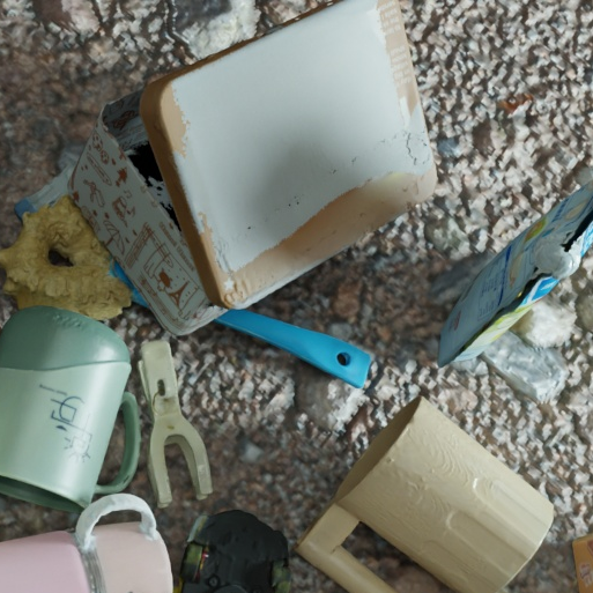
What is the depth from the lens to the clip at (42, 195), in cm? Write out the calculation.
Edges: (15, 212), (74, 167)
Actual span across the view ≈ 4.9 cm
Span in pixels = √((74 − 15)² + (212 − 167)²) = 74 px
Focal length ≈ 1060 px
Distance from the camera = focal length × actual span / span in pixels = 1060 × 4.9 / 74 = 70.2 cm
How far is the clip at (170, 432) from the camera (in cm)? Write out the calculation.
Edges: (164, 340), (196, 497)
Actual span across the view ≈ 10.2 cm
Span in pixels = √((196 − 164)² + (497 − 340)²) = 160 px
Distance from the camera = focal length × actual span / span in pixels = 1060 × 10.2 / 160 = 67.6 cm
